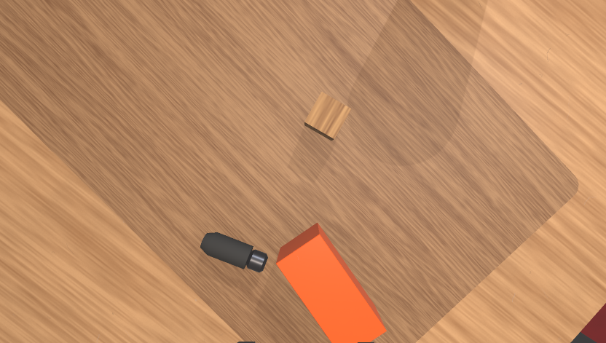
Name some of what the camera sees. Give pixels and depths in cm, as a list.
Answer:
- plug (233, 252): 22.4 cm
- block (329, 289): 20.5 cm
- cube (327, 116): 21.2 cm

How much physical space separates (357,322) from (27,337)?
268 mm

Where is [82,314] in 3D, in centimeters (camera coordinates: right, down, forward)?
(-17.9, 11.7, 24.6)

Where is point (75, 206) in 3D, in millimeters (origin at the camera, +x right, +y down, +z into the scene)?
(-182, 28, 242)

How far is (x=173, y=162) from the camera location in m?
0.239

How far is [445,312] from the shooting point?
0.243 meters

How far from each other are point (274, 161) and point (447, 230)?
148 mm

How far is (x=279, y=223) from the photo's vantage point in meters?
0.240

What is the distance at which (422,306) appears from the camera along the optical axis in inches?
9.55

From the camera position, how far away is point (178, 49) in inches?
9.23

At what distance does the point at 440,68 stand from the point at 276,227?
179 millimetres

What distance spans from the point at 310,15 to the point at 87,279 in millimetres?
276

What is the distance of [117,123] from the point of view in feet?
0.780

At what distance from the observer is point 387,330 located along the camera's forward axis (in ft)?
0.800

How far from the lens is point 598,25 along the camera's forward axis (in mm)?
231
